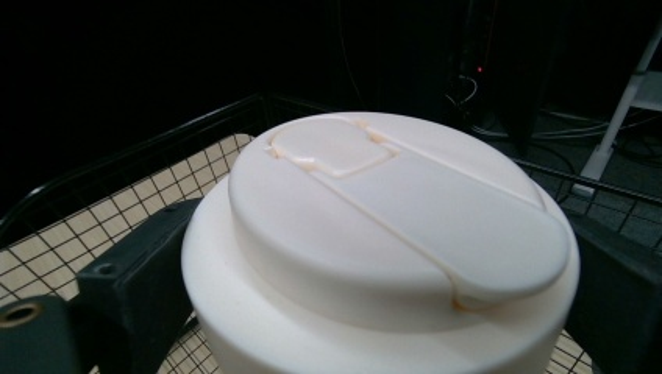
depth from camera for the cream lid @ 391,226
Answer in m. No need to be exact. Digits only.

0.06

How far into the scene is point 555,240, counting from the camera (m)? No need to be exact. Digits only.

0.06

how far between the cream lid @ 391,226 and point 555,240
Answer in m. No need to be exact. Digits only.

0.03

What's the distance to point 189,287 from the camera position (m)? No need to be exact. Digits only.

0.07

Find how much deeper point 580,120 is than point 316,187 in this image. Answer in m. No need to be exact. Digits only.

1.77

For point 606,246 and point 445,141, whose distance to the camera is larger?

point 445,141

